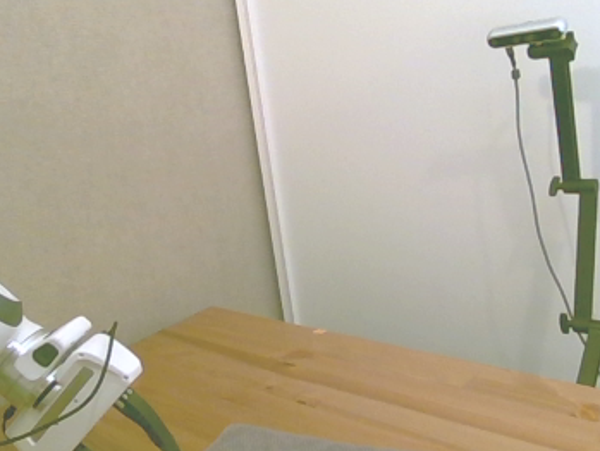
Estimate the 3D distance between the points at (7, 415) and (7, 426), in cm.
1.6
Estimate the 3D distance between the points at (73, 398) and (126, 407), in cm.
6.4
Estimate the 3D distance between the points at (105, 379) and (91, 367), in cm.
2.1
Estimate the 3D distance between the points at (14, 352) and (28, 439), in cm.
12.7
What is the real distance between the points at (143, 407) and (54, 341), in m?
0.13
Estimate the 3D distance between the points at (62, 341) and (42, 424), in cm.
13.1
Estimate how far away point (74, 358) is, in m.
0.77
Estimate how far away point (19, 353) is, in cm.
77.8
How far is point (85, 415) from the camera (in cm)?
79.9
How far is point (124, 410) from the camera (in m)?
0.79
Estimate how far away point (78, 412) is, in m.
0.80
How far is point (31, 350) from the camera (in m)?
0.78
